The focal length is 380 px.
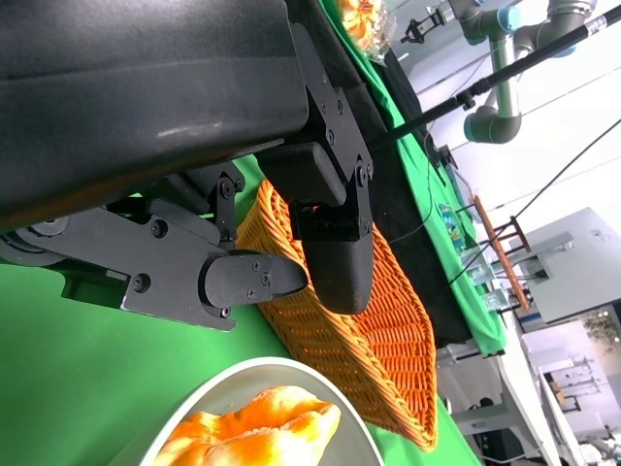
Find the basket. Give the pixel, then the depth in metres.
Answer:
(359, 341), 0.300 metres

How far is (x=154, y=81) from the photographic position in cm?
6.5

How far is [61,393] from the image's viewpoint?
19.1 centimetres

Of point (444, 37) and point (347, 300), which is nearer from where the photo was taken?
point (347, 300)

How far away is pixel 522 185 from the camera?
1.78 m

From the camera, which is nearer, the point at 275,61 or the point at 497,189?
the point at 275,61

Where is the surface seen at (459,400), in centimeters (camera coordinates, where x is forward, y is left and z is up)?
(266.2, -100.5, -118.1)

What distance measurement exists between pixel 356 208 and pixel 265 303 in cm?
21.6

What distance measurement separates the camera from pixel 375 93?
822 millimetres

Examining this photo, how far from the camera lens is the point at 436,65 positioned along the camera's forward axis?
1.62 metres

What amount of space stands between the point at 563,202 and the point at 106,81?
6.821 feet

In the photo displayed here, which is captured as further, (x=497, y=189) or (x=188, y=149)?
(x=497, y=189)

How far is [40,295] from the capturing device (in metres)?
0.20

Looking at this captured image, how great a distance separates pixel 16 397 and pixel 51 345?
27 mm

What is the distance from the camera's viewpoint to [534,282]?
135.5 centimetres

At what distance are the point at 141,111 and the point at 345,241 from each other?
0.305ft

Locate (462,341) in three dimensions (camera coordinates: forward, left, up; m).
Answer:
(1.012, -0.388, -0.289)

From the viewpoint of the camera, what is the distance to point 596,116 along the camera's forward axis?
1.63 metres
